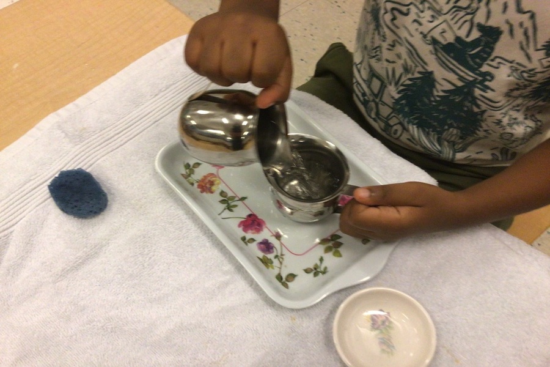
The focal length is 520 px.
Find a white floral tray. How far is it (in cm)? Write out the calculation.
Position in the image: (271, 233)
Edges: (159, 153), (366, 279)
Span in the image = sqrt((366 - 159)^2 + (279 - 153)^2) = 242 px
Real span: about 20.5 cm
Depth = focal length * real span / span in the image = 520 * 20.5 / 242 = 44.0 cm
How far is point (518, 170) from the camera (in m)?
0.411
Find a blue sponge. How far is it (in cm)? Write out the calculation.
Position in the image: (78, 193)
Edges: (52, 180), (104, 208)
Span in the image = sqrt((104 - 52)^2 + (208 - 180)^2) = 59 px
Real span: about 5.0 cm
Depth = focal length * real span / span in the image = 520 * 5.0 / 59 = 44.1 cm
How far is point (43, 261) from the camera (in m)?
0.417
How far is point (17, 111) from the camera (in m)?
0.492
